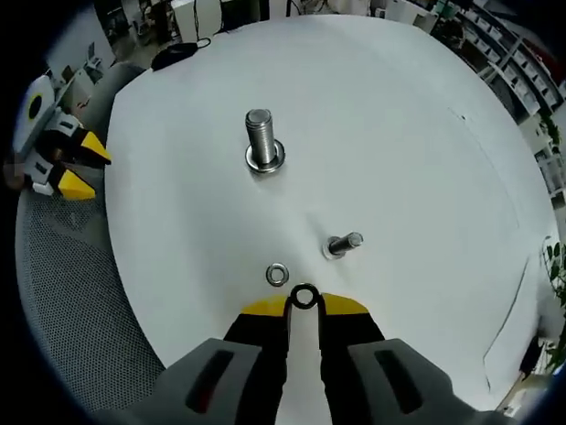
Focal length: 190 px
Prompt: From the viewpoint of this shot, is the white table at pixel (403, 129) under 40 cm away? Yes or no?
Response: Yes

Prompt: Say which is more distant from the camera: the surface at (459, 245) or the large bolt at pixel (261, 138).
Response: The surface at (459, 245)

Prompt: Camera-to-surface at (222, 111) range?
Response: About 20.8 cm

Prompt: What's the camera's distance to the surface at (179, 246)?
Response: About 16.5 cm

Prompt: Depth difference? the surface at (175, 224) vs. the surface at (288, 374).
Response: About 4.0 cm

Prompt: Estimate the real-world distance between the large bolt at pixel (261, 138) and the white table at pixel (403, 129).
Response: About 19.1 cm

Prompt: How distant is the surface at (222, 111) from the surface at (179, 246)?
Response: About 16.5 cm

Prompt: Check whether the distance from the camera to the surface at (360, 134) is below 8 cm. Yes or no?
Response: No

